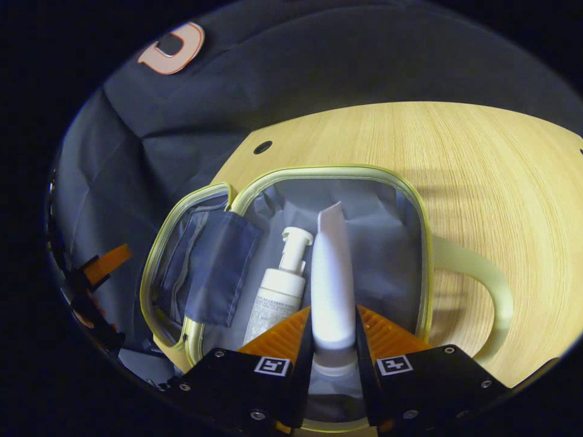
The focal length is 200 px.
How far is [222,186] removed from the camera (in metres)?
0.28

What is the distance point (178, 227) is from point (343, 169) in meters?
0.34

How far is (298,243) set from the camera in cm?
20.1

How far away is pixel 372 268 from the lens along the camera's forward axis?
0.17 meters

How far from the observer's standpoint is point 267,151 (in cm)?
42.0

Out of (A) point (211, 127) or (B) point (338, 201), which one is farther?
(A) point (211, 127)

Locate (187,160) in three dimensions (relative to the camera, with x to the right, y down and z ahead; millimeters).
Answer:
(-373, -226, 584)

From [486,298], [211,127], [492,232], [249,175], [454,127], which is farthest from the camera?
[211,127]

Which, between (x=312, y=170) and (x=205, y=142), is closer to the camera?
(x=312, y=170)

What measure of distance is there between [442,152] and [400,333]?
0.27 m

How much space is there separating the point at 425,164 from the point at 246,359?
293mm

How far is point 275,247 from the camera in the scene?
233mm

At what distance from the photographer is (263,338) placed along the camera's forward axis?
0.09m

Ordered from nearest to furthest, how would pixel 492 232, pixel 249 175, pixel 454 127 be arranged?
pixel 492 232 < pixel 454 127 < pixel 249 175

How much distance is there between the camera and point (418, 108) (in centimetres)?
27.3

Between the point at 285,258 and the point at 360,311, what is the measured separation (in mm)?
98

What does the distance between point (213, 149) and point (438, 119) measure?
0.63m

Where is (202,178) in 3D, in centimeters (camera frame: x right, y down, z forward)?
(-32.7, -16.3, 63.9)

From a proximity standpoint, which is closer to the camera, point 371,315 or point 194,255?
point 371,315

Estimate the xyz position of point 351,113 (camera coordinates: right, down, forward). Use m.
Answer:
(0.119, -0.266, 0.355)

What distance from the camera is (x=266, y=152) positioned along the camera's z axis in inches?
16.52

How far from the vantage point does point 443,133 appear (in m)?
0.22

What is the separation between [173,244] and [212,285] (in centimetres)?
22.9
